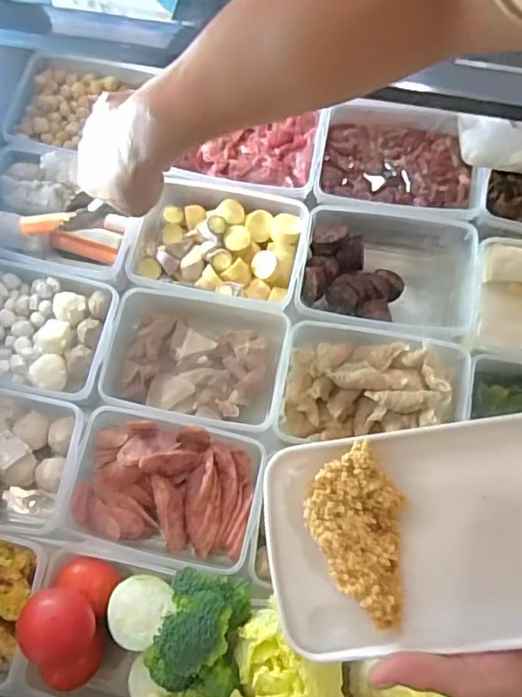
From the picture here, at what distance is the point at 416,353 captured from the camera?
579 mm

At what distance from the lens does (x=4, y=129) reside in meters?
0.658

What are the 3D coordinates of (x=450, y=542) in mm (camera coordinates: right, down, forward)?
(118, 123, 360)

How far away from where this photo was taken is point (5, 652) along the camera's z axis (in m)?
0.487

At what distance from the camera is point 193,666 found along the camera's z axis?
0.410 m

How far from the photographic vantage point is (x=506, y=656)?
319 millimetres

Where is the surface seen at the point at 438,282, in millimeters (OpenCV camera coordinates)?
(196, -70, 670)

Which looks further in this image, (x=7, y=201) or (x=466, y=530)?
(x=7, y=201)

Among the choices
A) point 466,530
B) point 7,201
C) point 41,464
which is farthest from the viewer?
point 7,201

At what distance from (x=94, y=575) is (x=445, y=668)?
315 millimetres

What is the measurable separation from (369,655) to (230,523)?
225 mm

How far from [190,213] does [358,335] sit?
238mm

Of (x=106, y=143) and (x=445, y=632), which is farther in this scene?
(x=106, y=143)

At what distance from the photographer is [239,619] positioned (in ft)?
1.445

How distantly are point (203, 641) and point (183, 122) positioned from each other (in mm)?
360

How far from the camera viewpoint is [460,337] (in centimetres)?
58.8

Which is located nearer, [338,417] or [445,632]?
[445,632]

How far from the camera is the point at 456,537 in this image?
1.187 ft

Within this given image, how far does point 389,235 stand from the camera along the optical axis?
677mm

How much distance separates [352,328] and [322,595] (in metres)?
0.295

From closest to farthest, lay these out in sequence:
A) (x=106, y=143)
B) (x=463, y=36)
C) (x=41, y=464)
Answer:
1. (x=463, y=36)
2. (x=106, y=143)
3. (x=41, y=464)

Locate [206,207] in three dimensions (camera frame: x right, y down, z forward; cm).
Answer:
(-6.4, -15.7, 66.0)

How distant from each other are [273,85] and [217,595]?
0.356m
